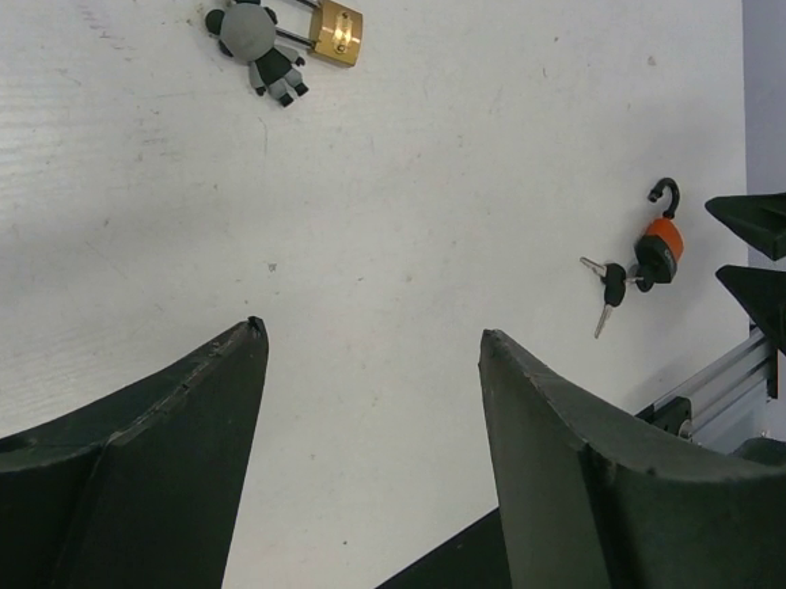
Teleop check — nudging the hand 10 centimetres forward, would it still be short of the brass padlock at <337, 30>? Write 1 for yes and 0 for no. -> 1
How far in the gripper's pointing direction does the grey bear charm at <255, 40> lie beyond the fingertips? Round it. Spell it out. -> eighteen centimetres
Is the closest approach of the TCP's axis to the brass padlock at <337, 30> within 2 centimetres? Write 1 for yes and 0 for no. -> 0
